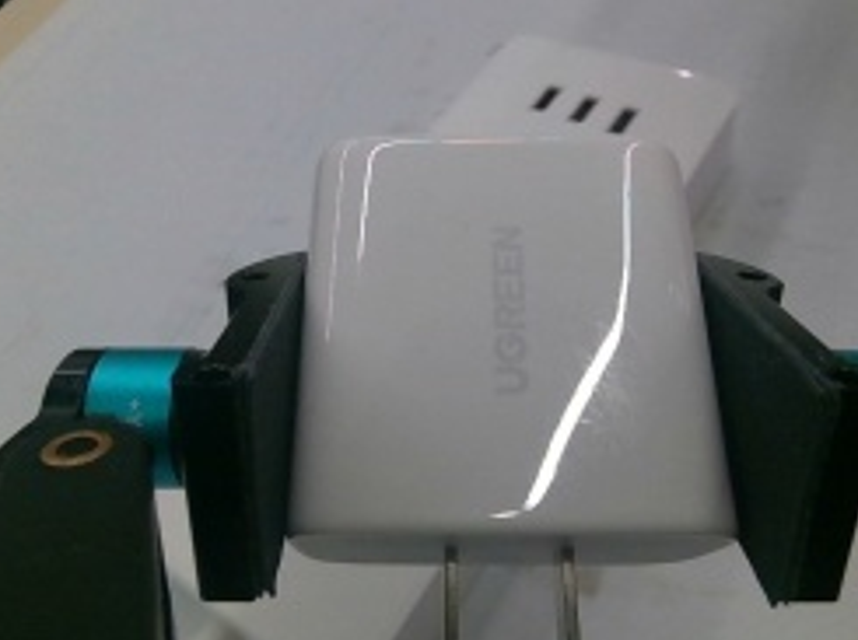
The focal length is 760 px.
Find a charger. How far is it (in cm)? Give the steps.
Location: (506, 435)
Edge pixels: (299, 423), (716, 423)
Size in pixels = 716 - 299 = 417 px
Physical size: about 4.7 cm
Distance from the camera = focal length * physical size / size in pixels = 760 * 4.7 / 417 = 8.6 cm
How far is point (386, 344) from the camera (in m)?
0.090
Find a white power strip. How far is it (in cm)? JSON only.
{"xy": [348, 627], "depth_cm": 17.0}
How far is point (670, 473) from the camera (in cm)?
8.2
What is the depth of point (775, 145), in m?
0.266
